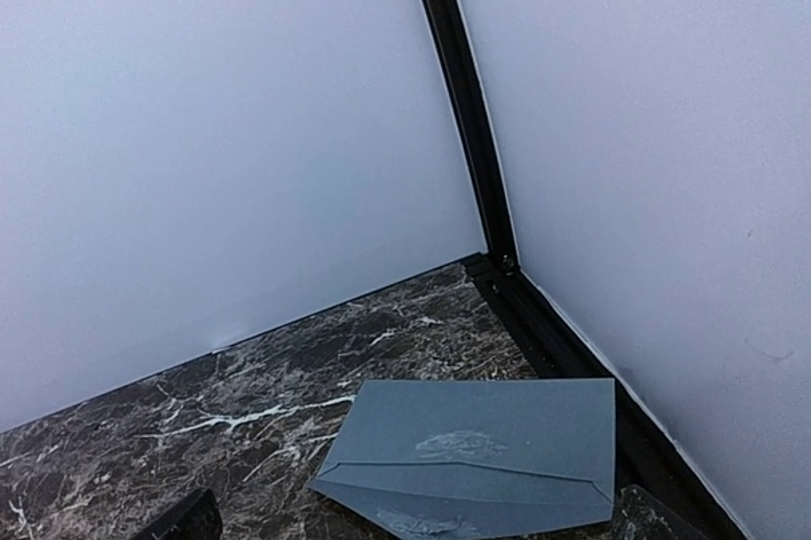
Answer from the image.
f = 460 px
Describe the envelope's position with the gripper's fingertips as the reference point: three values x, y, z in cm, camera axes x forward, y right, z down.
[21.8, 2.1, 7.4]

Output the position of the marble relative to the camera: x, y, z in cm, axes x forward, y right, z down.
[41.5, -16.9, 13.0]

